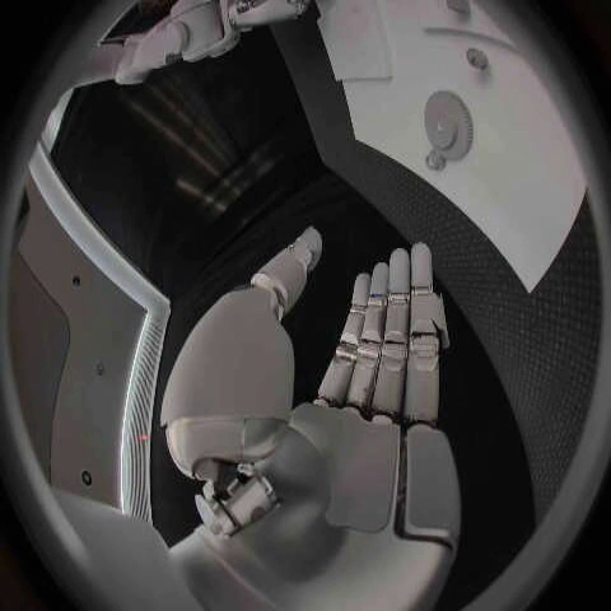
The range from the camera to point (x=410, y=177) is 20.2cm.
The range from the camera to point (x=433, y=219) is 19.8cm.
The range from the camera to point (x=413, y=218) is 24.7cm.
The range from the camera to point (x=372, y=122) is 20.8cm.
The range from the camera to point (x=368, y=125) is 22.0cm.
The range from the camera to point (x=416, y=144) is 15.4cm.
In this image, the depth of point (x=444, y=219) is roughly 17.5cm.
